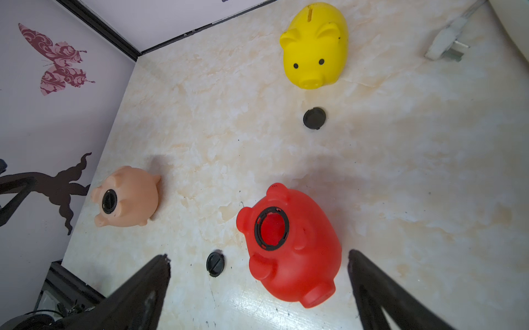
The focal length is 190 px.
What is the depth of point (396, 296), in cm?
6.6
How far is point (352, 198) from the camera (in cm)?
26.2
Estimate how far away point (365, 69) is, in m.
0.309
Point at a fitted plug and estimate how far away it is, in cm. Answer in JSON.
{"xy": [109, 201], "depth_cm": 35.9}
